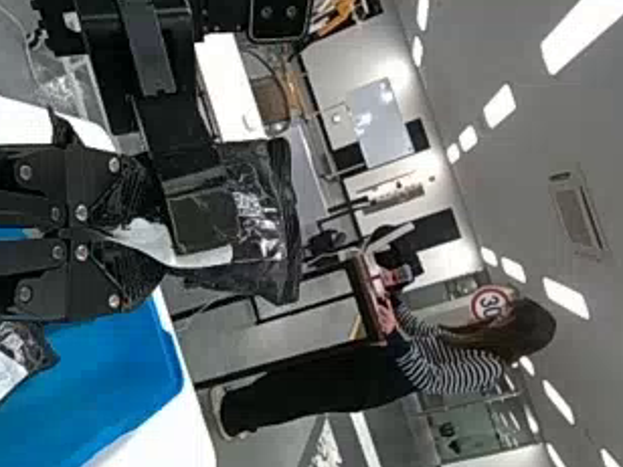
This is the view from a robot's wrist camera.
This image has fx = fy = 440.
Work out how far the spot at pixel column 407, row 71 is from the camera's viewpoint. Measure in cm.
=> 661.5 cm.
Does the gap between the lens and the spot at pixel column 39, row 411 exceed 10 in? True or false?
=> True.
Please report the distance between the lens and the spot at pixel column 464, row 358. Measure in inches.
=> Maybe 68.6 in.
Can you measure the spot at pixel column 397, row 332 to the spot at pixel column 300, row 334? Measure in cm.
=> Just about 217.3 cm.
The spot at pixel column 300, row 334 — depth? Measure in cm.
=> Close to 387.3 cm.
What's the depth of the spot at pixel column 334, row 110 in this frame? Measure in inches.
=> It's roughly 268.8 in from the lens.
